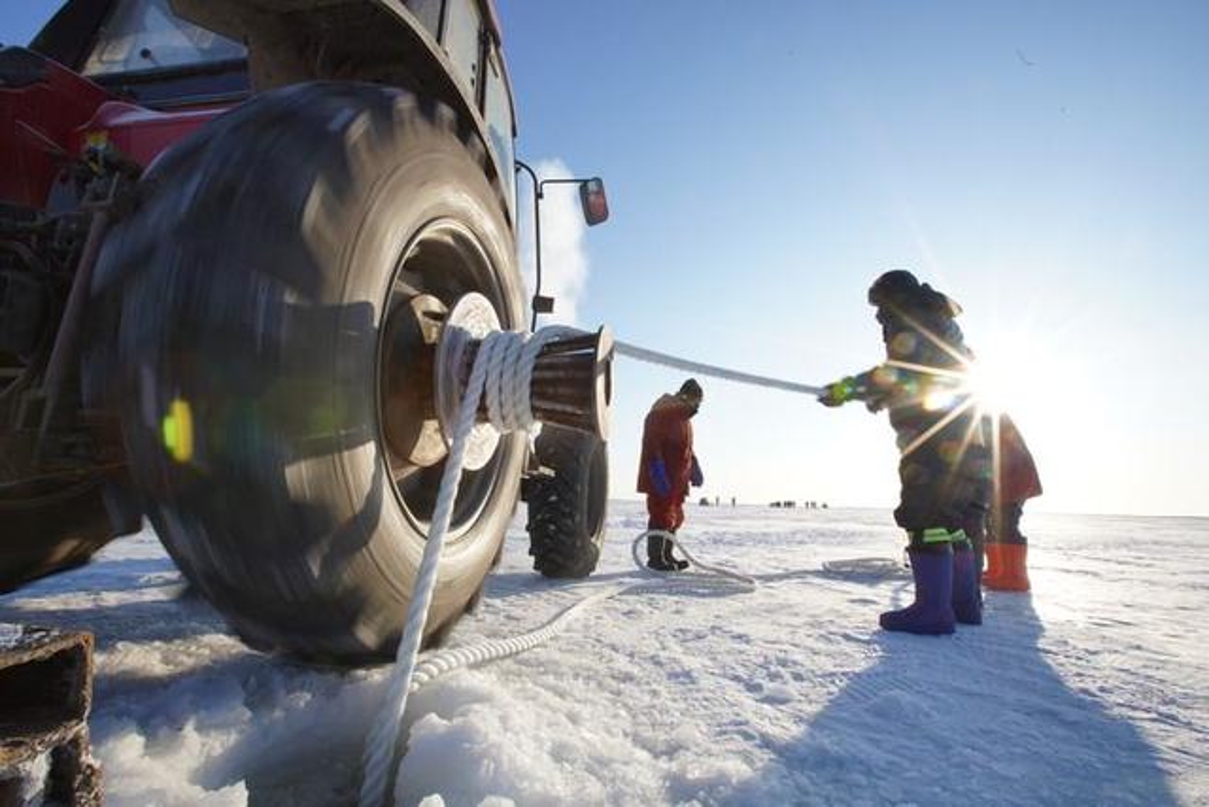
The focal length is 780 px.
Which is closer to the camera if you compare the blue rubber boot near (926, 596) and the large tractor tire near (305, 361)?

Measured from the camera, the closer of the blue rubber boot near (926, 596) and the large tractor tire near (305, 361) is the large tractor tire.

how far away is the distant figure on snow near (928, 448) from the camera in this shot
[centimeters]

The camera sees the distant figure on snow near (928, 448) at a depth of 408.3 cm.

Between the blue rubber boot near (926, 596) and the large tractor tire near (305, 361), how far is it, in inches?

The distance of the large tractor tire near (305, 361) from the blue rubber boot near (926, 596) is about 122.1 in.

